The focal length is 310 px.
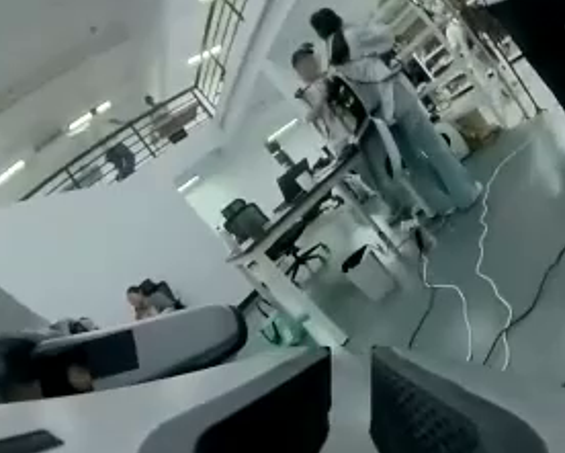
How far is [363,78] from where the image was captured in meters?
1.68

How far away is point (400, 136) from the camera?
70.15 inches

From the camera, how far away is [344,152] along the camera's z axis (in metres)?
1.98

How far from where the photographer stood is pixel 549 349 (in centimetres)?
69.1

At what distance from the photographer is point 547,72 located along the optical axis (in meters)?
0.80

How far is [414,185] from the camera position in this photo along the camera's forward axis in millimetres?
1966

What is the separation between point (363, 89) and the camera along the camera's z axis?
5.567 feet
